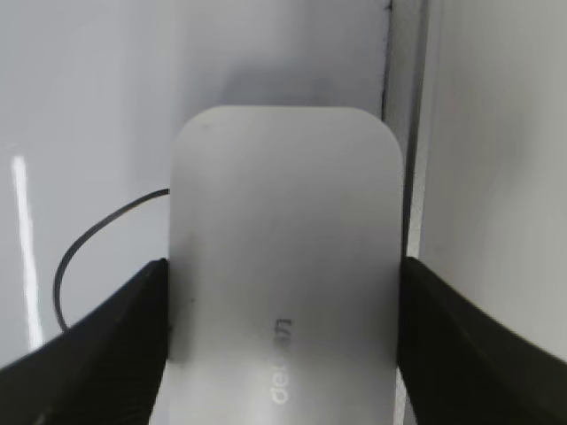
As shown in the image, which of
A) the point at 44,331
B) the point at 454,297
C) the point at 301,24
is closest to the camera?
the point at 454,297

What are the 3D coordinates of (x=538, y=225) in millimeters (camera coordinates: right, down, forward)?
(102, 12, 178)

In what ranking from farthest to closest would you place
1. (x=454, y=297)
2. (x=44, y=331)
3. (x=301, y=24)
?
(x=44, y=331) → (x=301, y=24) → (x=454, y=297)

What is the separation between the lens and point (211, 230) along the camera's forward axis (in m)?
0.113

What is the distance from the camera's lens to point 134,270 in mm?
185

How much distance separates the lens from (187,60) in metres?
0.170

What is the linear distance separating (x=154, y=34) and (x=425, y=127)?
0.112 meters

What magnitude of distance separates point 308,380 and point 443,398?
3.5 centimetres

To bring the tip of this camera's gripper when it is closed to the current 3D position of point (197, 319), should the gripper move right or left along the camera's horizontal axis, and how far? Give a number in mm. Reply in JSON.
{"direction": "left", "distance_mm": 22}

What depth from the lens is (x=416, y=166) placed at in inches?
6.80

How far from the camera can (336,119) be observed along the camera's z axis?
0.112 metres

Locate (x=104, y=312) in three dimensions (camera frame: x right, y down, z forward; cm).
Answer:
(-3.6, 2.3, 8.8)

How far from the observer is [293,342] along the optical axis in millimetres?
111

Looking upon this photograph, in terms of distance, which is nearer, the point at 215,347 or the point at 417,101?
the point at 215,347

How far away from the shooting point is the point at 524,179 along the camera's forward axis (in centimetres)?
17.5

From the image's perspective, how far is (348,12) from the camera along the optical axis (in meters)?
0.164

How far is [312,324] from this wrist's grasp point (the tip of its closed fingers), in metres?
0.015

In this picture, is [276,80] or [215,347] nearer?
[215,347]

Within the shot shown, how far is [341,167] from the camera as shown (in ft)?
0.368

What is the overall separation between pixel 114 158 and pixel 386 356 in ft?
0.423

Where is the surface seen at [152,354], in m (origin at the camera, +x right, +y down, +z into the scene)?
(-0.030, 0.035, 0.098)

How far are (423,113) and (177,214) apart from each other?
0.355 ft

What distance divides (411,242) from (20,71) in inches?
6.73

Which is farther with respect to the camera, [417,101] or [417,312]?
[417,101]

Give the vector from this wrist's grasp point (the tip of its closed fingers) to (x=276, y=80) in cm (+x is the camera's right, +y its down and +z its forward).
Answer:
(-0.2, -7.1, 4.8)

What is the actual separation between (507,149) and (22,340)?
0.724 ft

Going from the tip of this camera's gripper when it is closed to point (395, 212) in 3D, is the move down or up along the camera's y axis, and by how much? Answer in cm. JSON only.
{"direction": "up", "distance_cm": 2.1}
